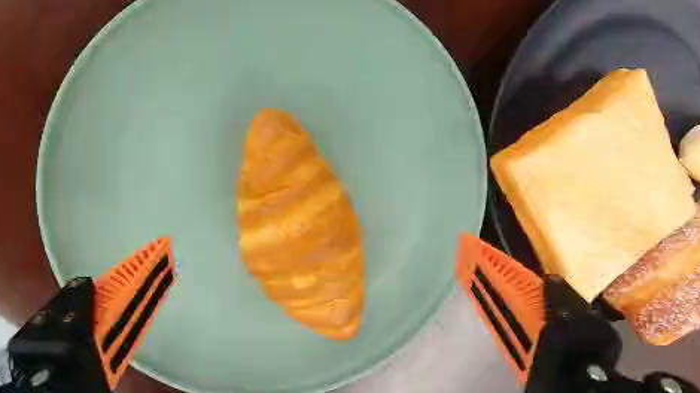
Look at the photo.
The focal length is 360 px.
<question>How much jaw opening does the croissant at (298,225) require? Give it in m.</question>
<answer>It measures about 0.063 m.</answer>
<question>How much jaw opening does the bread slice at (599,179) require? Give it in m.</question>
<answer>It measures about 0.110 m.</answer>
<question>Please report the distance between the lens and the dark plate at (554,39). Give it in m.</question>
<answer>The depth is 0.233 m.</answer>
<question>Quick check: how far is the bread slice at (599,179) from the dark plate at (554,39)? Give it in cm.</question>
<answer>About 9.4 cm, straight-line.</answer>
